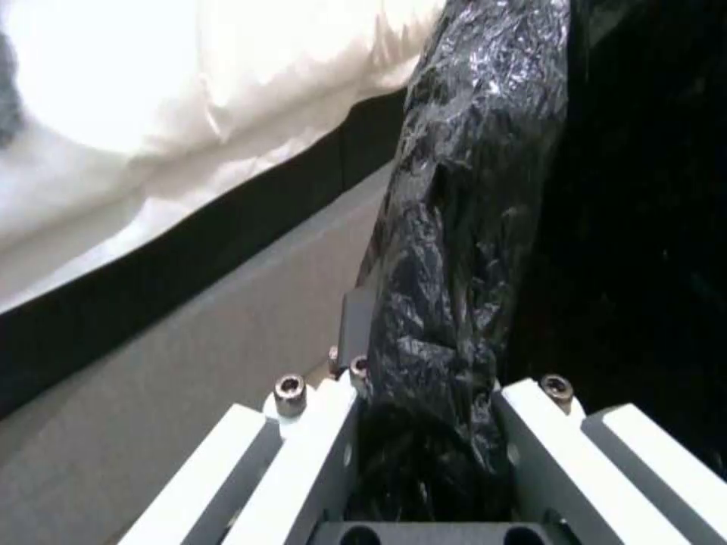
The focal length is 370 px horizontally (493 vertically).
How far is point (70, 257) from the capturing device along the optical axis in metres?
0.26

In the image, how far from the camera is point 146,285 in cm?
34.6

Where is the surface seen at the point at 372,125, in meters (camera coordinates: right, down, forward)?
(0.012, -0.182, 0.600)

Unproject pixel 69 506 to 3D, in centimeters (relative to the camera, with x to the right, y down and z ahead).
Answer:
(-28.9, 17.0, 35.6)

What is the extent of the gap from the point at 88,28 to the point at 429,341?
26.6 cm

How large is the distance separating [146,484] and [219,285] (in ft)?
0.61

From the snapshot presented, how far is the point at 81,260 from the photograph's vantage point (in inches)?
10.30

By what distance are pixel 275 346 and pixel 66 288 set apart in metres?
0.26

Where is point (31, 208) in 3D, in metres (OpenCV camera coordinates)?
(-0.203, -0.030, 0.223)

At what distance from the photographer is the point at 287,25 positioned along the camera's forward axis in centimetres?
35.7

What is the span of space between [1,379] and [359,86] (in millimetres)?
423

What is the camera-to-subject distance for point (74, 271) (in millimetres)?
261

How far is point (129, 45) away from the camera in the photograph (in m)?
0.25

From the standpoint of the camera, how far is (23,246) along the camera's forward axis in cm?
22.9

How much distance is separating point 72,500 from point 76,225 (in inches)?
9.33

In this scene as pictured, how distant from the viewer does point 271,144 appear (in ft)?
1.28

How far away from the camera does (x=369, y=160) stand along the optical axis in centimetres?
62.2

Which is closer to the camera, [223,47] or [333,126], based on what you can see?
[223,47]

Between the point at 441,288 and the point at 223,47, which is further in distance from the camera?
the point at 223,47

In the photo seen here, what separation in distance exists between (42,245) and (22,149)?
0.05 metres

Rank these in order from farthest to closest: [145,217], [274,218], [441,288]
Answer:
1. [274,218]
2. [145,217]
3. [441,288]

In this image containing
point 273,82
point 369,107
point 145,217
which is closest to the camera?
point 145,217

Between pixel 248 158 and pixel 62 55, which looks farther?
pixel 248 158
